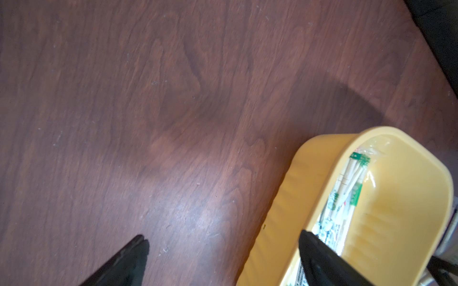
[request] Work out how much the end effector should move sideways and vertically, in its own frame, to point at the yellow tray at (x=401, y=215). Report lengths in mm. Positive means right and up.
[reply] 201, -63
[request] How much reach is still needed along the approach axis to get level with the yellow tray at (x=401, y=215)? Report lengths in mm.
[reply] 67
